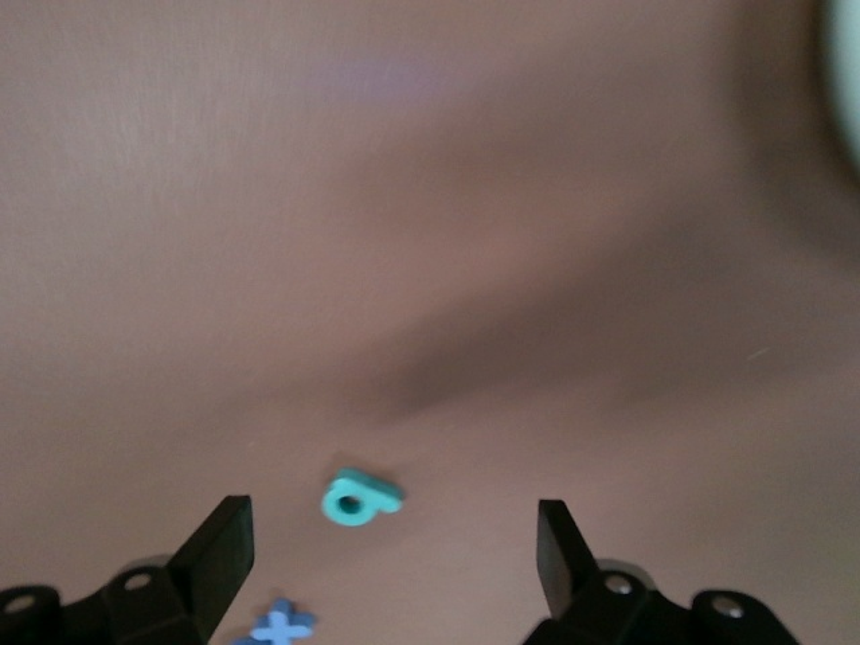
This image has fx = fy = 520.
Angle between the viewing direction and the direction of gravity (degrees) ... 22°
